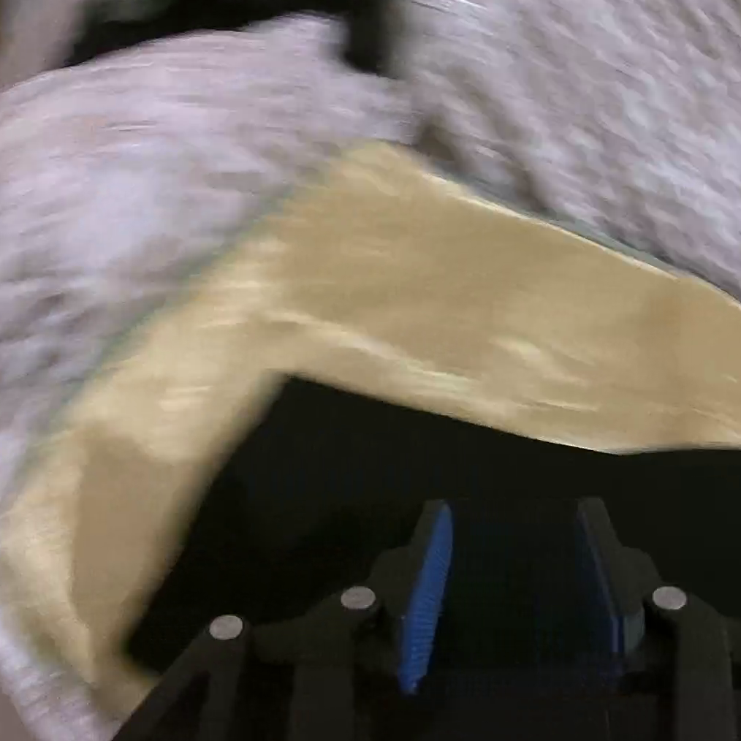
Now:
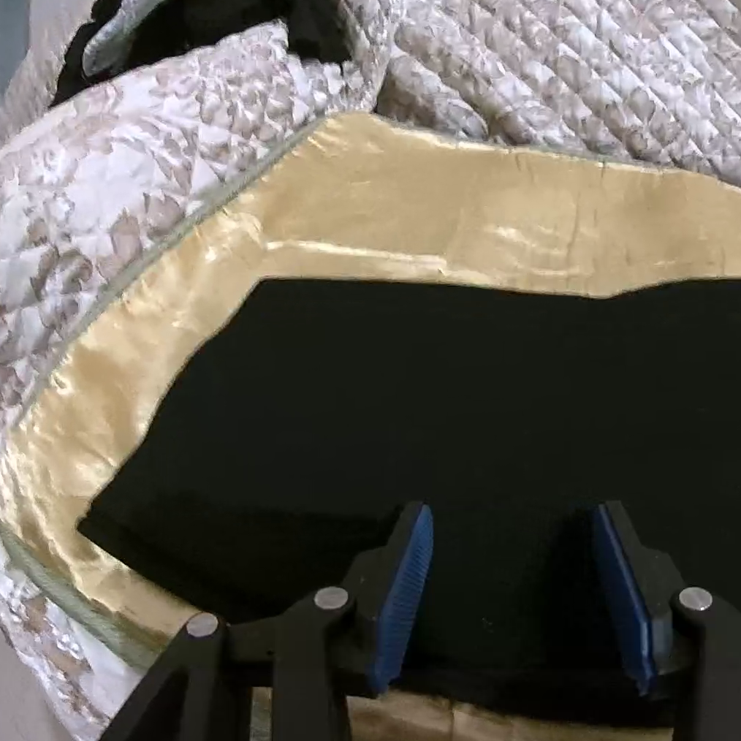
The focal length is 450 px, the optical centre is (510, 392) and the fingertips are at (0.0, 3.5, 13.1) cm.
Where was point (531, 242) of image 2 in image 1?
[545, 364]
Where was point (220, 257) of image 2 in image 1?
[228, 328]
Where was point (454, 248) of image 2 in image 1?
[471, 361]
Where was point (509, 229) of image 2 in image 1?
[526, 342]
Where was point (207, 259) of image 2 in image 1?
[215, 328]
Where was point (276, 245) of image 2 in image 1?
[290, 323]
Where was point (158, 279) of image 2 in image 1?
[159, 346]
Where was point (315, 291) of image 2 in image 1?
[328, 399]
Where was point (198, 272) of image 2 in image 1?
[203, 345]
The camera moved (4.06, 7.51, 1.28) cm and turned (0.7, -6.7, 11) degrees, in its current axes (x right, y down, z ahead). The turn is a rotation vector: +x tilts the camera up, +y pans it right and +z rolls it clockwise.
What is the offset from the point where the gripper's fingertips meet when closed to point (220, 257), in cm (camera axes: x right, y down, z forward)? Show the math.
In image 1: (228, 328)
Lens distortion: too large to triangulate
Depth ≈ 22.8 cm
Right of the camera ≈ -18.0 cm
Down from the camera ≈ -8.4 cm
Offset = (right, down, depth) - fingertips = (-18.0, -8.4, 22.8) - (0.0, 3.5, 13.1) = (-18.0, -11.9, 9.7) cm
Between the fingers? no
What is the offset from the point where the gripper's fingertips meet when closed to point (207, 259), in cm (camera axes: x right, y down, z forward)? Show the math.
In image 1: (215, 328)
Lens distortion: too large to triangulate
Depth ≈ 22.5 cm
Right of the camera ≈ -18.8 cm
Down from the camera ≈ -8.3 cm
Offset = (right, down, depth) - fingertips = (-18.8, -8.3, 22.5) - (0.0, 3.5, 13.1) = (-18.8, -11.8, 9.4) cm
Between the fingers? no
